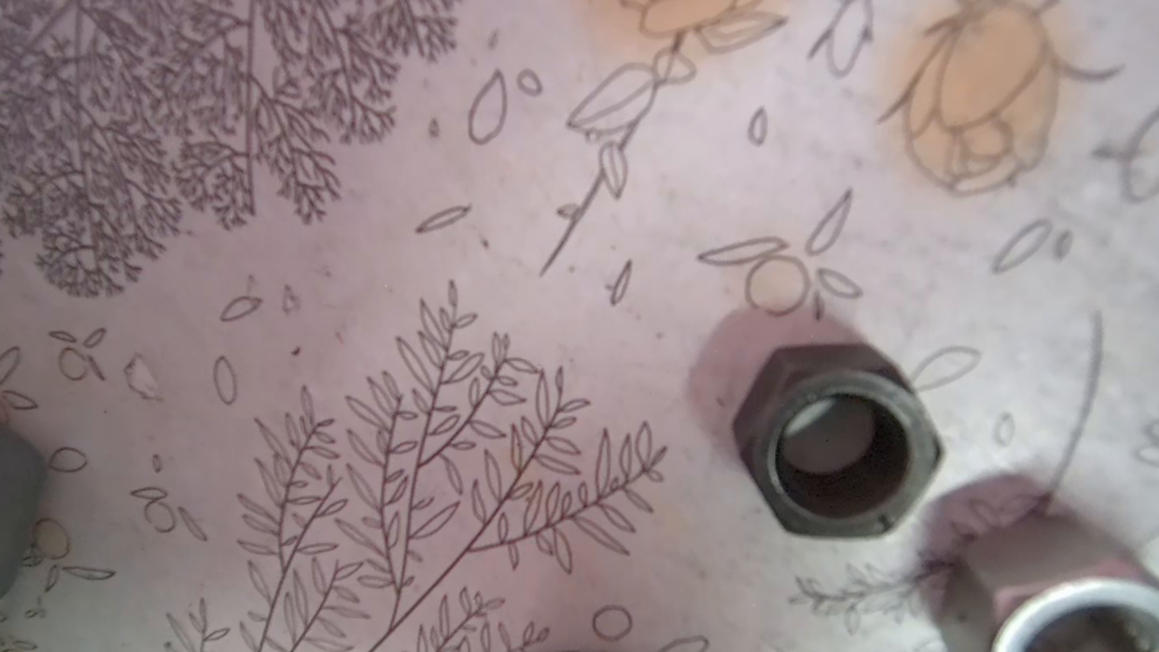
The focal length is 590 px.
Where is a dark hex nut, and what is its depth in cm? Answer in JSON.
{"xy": [837, 439], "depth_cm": 7.6}
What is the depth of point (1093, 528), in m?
0.073
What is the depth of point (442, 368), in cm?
8.5
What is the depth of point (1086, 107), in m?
0.064
